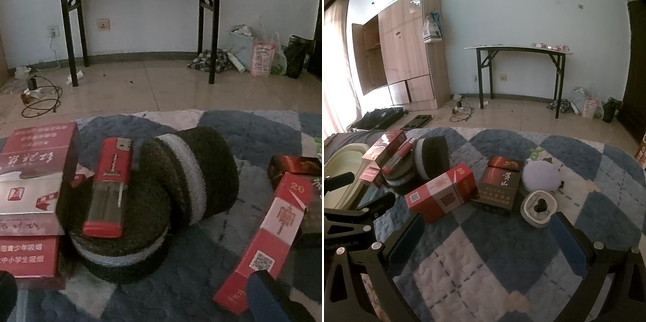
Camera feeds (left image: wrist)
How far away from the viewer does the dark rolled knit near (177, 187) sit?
17.0 centimeters.
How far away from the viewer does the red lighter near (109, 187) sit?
17.1 centimeters.
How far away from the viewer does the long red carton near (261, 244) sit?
13.9 centimeters.
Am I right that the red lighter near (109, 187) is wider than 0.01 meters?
Yep.
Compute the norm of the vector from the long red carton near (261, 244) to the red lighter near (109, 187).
9.9 centimeters.
